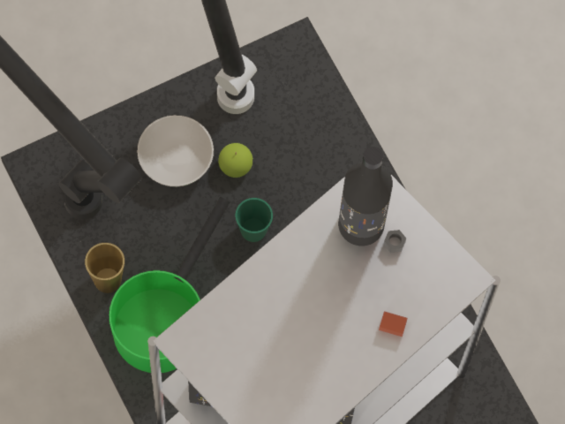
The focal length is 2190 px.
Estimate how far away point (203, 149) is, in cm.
418.4
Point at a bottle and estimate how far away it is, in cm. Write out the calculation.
Pixel: (365, 200)
Opposite edges: (343, 192), (389, 200)
Size in the image = √((389 - 343)² + (200 - 192)²) = 47 px
Actual size ≈ 7.2 cm
Distance from the camera = focal length · actual size / size in the image = 2190 · 7.2 / 47 = 335.5 cm
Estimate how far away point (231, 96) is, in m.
4.190
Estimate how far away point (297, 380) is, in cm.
348.2
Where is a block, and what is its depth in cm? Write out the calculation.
Pixel: (393, 323)
Opposite edges: (382, 320), (404, 327)
Size in the image = √((404 - 382)² + (327 - 320)²) = 23 px
Actual size ≈ 3.8 cm
Distance from the camera = focal length · actual size / size in the image = 2190 · 3.8 / 23 = 361.8 cm
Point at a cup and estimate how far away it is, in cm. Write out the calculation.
Pixel: (253, 218)
Opposite edges: (243, 236), (261, 200)
Size in the image = √((261 - 243)² + (236 - 200)²) = 40 px
Actual size ≈ 7.6 cm
Distance from the camera = focal length · actual size / size in the image = 2190 · 7.6 / 40 = 416.1 cm
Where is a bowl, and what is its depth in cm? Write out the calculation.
Pixel: (175, 150)
Opposite edges: (138, 151), (213, 151)
Size in the image = 213 - 138 = 75 px
Actual size ≈ 14.2 cm
Distance from the camera = focal length · actual size / size in the image = 2190 · 14.2 / 75 = 414.6 cm
